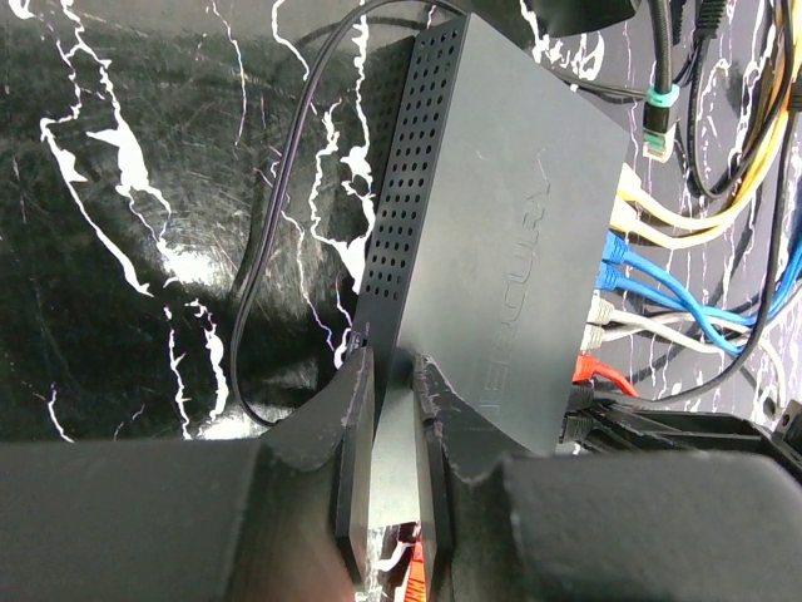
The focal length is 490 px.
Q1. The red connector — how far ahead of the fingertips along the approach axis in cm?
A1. 4.7 cm.

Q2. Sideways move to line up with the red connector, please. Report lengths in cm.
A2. 9.0 cm to the right.

